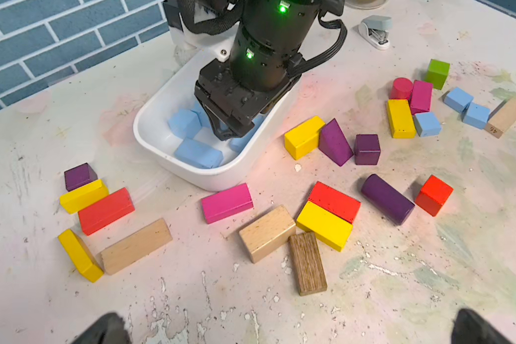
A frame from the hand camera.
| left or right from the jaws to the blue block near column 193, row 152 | Left. |
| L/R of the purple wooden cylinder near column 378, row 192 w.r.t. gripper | Right. |
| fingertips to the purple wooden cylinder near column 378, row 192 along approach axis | 26 cm. |
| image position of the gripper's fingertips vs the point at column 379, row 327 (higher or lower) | Higher. |
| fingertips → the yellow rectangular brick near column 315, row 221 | 30 cm. |
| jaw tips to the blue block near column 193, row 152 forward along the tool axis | 33 cm. |
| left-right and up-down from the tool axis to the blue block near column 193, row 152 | 13 cm left and 15 cm down. |
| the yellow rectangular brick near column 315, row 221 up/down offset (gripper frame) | 18 cm down. |
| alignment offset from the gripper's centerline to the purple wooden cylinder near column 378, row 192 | 11 cm right and 16 cm down. |
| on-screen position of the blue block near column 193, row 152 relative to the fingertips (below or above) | Above. |
